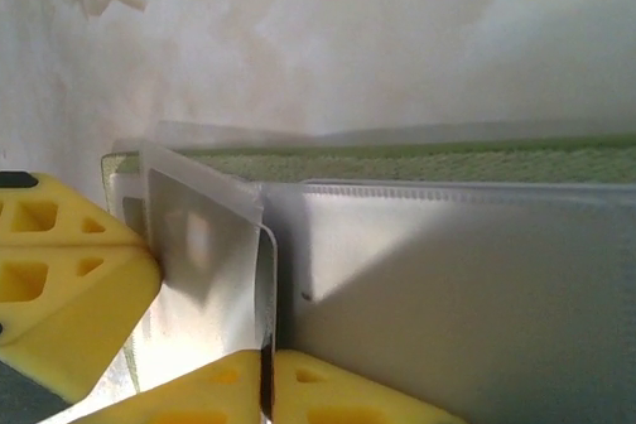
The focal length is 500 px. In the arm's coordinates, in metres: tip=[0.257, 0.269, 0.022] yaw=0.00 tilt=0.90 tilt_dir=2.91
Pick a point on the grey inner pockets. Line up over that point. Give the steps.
Grey inner pockets: at (491, 295)
Going straight down, the gripper lands at: (298, 359)
Offset right in the image ~ 0.035 m
Offset up in the image ~ 0.027 m
Image right, in the arm's axes = (cos(yaw), sin(yaw)) = (cos(0.00), sin(0.00)) = (1.000, 0.000)
Image up, in the arm's axes = (-sin(yaw), cos(yaw)) = (0.000, 1.000)
Move = offset right * image right + offset up * image up = 0.035 * (1.000, 0.000) + 0.027 * (0.000, 1.000) = (0.035, 0.027) m
New position = tip + move = (0.257, 0.269) + (0.035, 0.027) = (0.292, 0.296) m
Distance to move = sqrt(0.035**2 + 0.027**2) = 0.044 m
Lined up already (within 0.02 m)? 0.044 >= 0.02, so no
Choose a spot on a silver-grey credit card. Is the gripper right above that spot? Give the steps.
Silver-grey credit card: at (268, 283)
Going straight down, the gripper lands at: (298, 359)
Offset right in the image ~ -0.005 m
Offset up in the image ~ 0.015 m
Image right, in the arm's axes = (cos(yaw), sin(yaw)) = (cos(0.00), sin(0.00)) = (1.000, 0.000)
Image up, in the arm's axes = (-sin(yaw), cos(yaw)) = (0.000, 1.000)
Move = offset right * image right + offset up * image up = -0.005 * (1.000, 0.000) + 0.015 * (0.000, 1.000) = (-0.005, 0.015) m
New position = tip + move = (0.257, 0.269) + (-0.005, 0.015) = (0.252, 0.284) m
Distance to move = sqrt((-0.005)**2 + 0.015**2) = 0.016 m
Lined up (within 0.02 m)? 0.016 < 0.02, so yes
